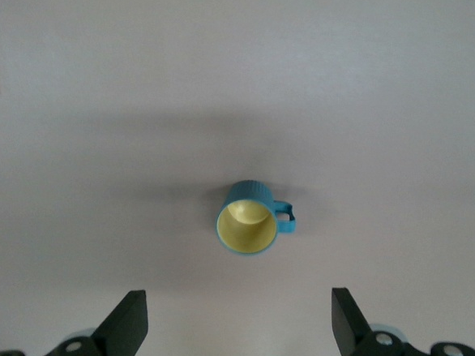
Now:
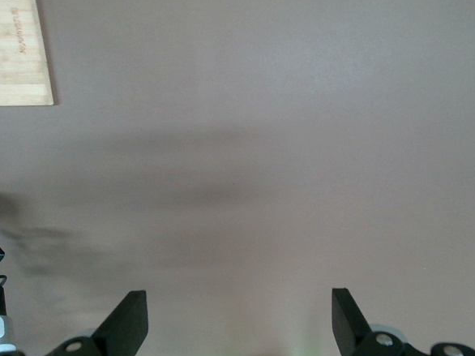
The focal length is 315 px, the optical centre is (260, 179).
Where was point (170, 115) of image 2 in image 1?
[130, 119]
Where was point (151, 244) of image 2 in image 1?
[102, 267]
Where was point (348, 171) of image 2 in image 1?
[339, 201]
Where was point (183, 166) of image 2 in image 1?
[143, 180]
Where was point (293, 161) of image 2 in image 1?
[274, 185]
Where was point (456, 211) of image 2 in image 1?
[461, 256]
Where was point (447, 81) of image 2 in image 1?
[465, 105]
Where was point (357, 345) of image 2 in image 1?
on the gripper
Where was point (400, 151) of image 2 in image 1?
[403, 183]
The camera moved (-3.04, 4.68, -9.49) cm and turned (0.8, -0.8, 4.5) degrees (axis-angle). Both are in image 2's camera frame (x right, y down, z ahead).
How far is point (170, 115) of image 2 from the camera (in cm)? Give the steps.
In image 1: (130, 119)
Lens distortion: small
With the camera's turn undone = (130, 119) rotated by (-0.8, 0.8, -4.5) degrees = (131, 134)
Shift in x = 131 − 170 = -39 px
Pixels from centre = 131 − 260 = -129 px
Depth = (focal length × move right − pixels from centre × move ahead) / shift = (315 × (-3.04) − (-129) × (-9.49)) / (-39) = (-957.6 − 1224.21) / (-39) = -2181.81 / (-39) = 55.9 cm
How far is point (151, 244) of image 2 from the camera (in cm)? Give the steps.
In image 1: (102, 267)
Lens distortion: small
With the camera's turn undone = (102, 267) rotated by (-0.8, 0.8, -4.5) degrees = (114, 283)
Shift in y = 283 − 244 = 39 px
Pixels from centre = 283 − 179 = 104 px
Depth = (focal length × move down − pixels from centre × move ahead) / shift = (315 × 4.68 − 104 × (-9.49)) / 39 = (1474.2 − (-986.96)) / 39 = 2461.16 / 39 = 63.1 cm
